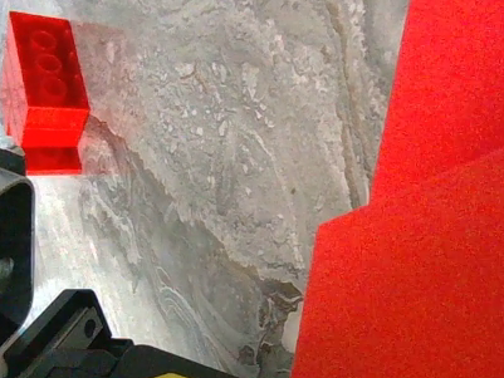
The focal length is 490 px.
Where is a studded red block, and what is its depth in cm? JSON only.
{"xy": [43, 89], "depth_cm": 26.3}
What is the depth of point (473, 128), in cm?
7.5
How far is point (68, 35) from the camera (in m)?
0.28
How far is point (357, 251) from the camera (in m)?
0.08
